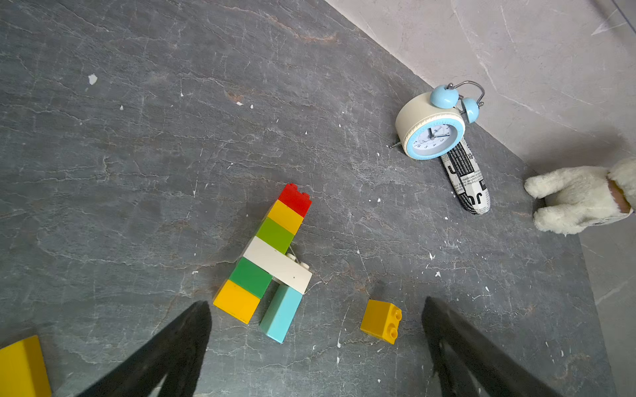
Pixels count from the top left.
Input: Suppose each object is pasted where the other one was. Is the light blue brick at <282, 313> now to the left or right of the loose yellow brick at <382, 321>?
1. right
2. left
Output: 1
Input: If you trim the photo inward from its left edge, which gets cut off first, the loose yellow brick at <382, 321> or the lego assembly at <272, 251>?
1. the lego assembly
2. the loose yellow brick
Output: 1
